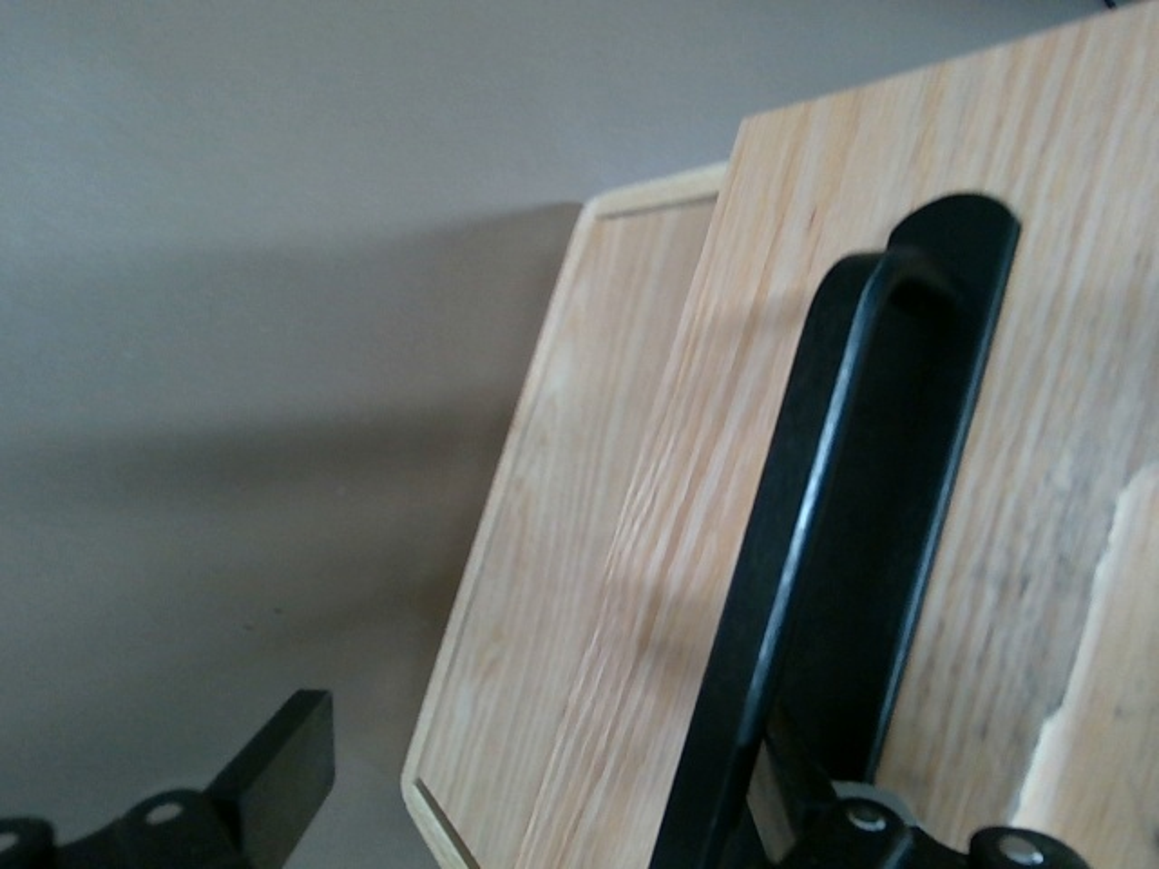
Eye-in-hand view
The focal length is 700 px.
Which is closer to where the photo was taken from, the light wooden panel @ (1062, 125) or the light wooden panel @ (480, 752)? light wooden panel @ (1062, 125)
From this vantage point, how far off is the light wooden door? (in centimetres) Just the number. 29.5
